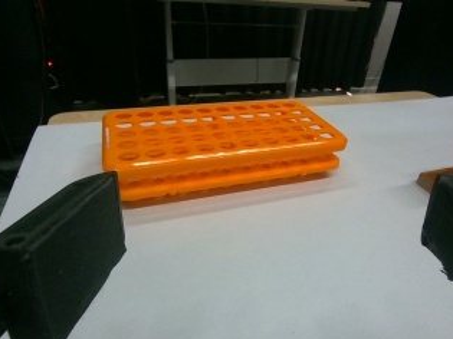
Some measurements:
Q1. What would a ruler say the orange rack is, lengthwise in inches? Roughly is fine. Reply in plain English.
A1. End to end, the orange rack spans about 10 inches.

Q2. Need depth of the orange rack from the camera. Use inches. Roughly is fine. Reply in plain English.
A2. Measured from the camera, the orange rack is 12 inches away.

